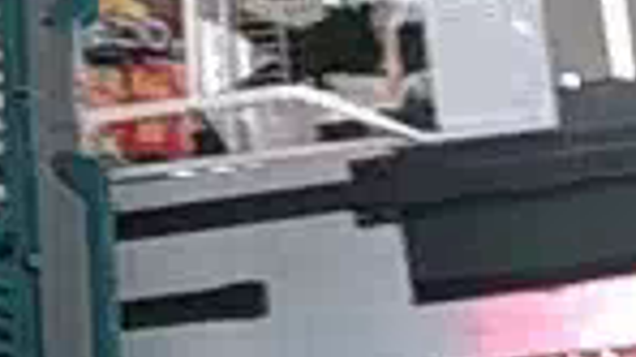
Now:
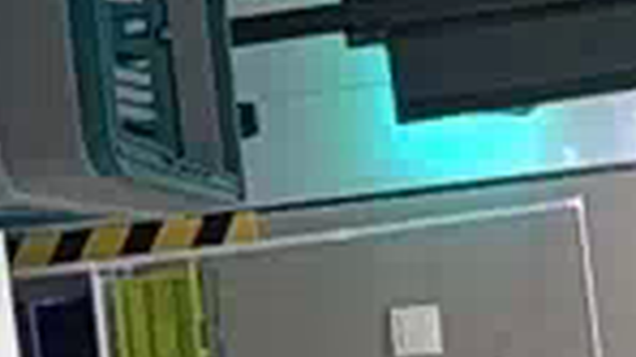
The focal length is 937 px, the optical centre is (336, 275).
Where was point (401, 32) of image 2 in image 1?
[415, 211]
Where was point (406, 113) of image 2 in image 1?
[423, 295]
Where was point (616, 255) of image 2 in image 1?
out of view
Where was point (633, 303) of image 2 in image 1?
out of view
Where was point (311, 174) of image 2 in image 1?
[332, 352]
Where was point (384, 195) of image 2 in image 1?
out of view
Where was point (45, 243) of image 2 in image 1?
out of view
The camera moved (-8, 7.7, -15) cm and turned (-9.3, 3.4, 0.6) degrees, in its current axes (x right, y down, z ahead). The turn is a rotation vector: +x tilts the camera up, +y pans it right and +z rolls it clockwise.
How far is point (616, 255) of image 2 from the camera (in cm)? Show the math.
In image 1: out of view, so can't triangulate
Estimated depth ≈ 235.0 cm
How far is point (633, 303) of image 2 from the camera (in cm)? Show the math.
In image 1: out of view, so can't triangulate
Estimated depth ≈ 234.7 cm
